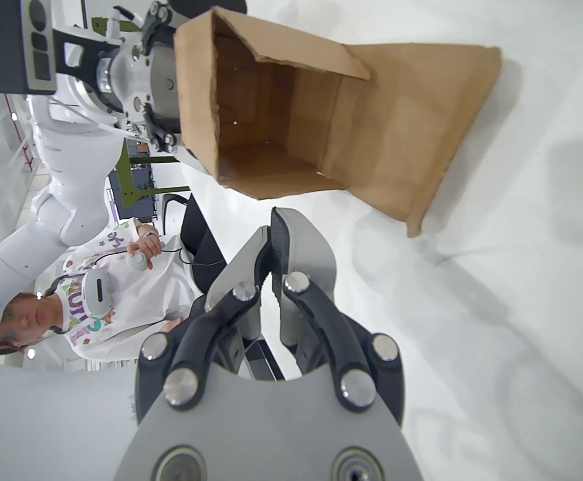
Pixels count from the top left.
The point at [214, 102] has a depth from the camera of 4.7 inches.
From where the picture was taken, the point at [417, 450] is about 6.3 inches away.
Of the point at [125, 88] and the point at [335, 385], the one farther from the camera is the point at [125, 88].
